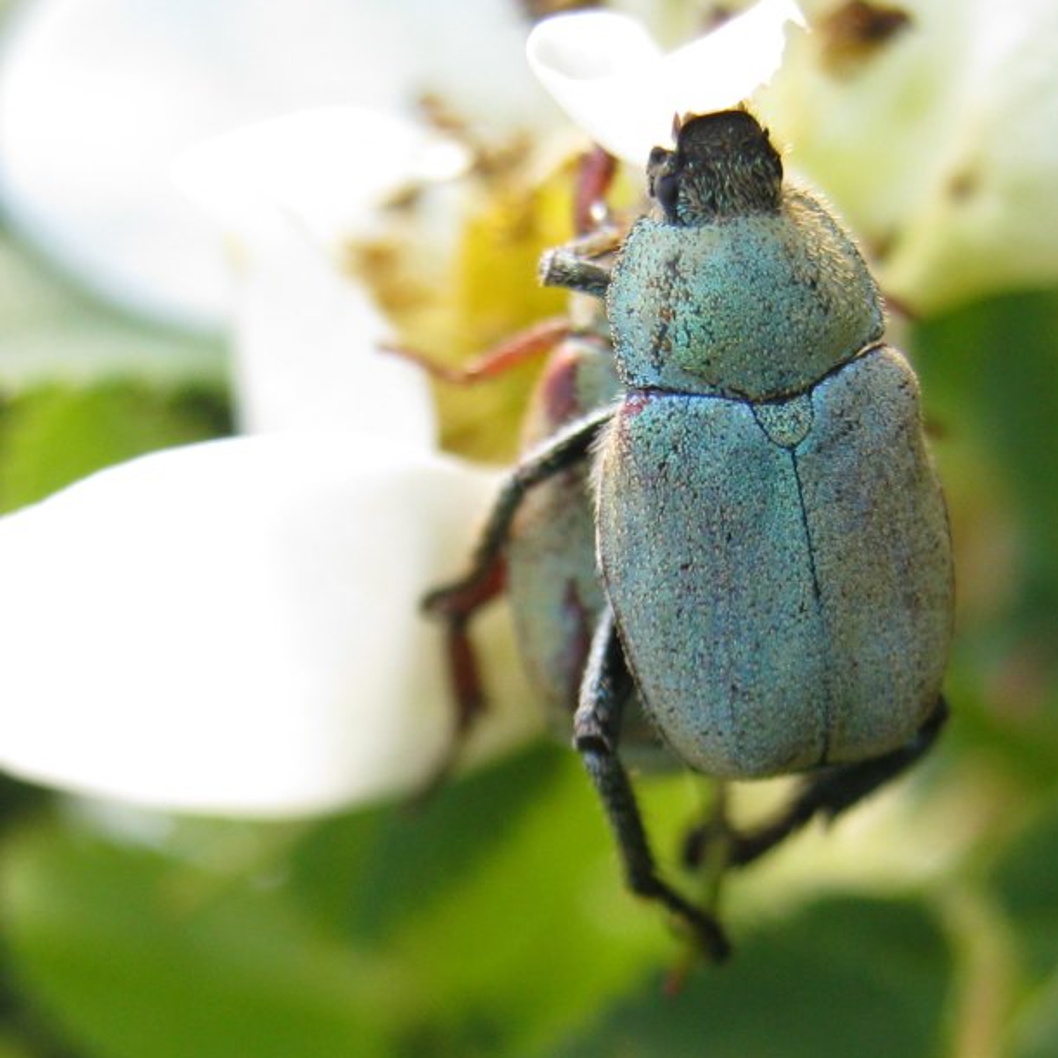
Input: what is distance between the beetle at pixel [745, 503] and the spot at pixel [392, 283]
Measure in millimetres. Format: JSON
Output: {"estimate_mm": 13}
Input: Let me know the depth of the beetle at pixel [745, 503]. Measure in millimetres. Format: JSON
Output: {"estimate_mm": 44}
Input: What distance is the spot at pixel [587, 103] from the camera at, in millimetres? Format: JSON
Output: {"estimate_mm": 43}
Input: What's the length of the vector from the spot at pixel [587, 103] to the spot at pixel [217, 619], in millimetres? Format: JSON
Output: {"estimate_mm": 9}
